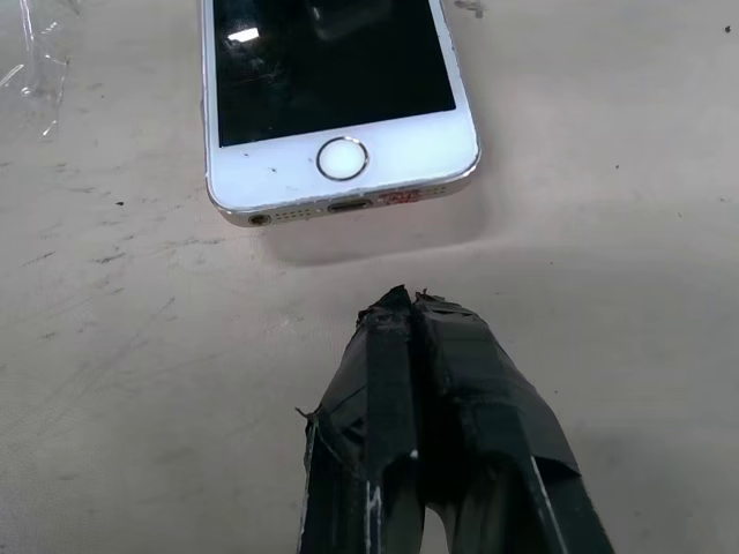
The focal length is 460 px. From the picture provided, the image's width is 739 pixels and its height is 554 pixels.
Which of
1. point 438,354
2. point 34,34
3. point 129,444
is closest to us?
point 438,354

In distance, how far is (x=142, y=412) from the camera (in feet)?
0.34

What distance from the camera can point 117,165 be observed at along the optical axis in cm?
12.1

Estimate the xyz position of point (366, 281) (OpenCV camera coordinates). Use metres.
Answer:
(0.001, 0.001, 0.111)

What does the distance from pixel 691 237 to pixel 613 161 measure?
0.086ft

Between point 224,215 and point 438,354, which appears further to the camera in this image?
point 224,215

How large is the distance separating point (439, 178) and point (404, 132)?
14 millimetres

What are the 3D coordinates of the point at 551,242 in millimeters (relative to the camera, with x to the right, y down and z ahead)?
(46, -8, 111)

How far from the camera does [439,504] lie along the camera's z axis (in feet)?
0.22

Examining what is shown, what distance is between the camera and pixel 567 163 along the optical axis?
0.377 ft

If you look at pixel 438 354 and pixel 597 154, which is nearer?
pixel 438 354

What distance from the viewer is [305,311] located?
110mm

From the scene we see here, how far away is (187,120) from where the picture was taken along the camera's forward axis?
0.401 ft

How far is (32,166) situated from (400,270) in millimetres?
103

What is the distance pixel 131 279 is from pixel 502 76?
110 mm

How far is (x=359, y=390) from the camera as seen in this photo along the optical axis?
6.4cm

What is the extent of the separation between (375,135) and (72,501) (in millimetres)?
106

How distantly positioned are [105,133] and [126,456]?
0.08 meters

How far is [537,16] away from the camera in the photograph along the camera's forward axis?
4.91 inches

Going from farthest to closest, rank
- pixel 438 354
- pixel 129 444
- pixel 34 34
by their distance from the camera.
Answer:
pixel 34 34
pixel 129 444
pixel 438 354

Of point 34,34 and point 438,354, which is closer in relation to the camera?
point 438,354

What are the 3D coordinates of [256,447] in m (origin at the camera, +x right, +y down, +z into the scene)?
(-0.024, 0.038, 0.101)

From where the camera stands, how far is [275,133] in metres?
0.11
